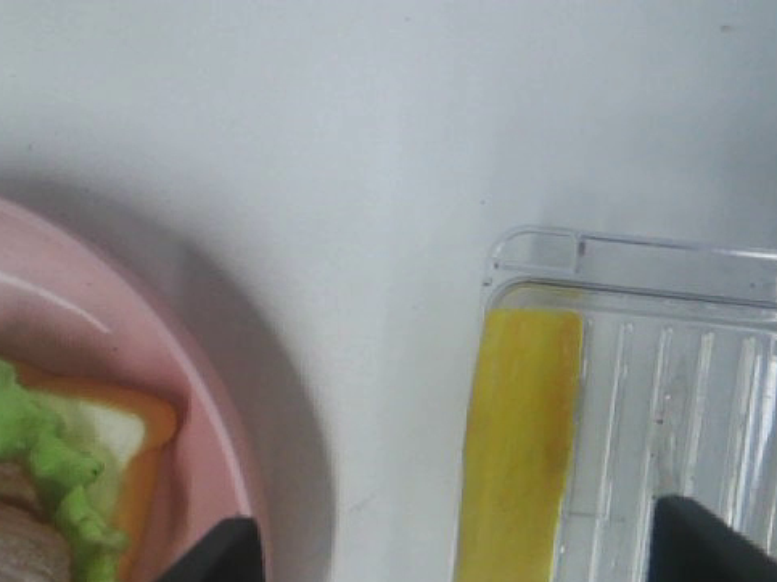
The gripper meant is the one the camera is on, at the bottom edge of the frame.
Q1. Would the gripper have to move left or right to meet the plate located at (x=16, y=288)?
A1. Left.

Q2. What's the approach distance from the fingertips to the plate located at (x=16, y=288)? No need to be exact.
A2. Approx. 12 centimeters.

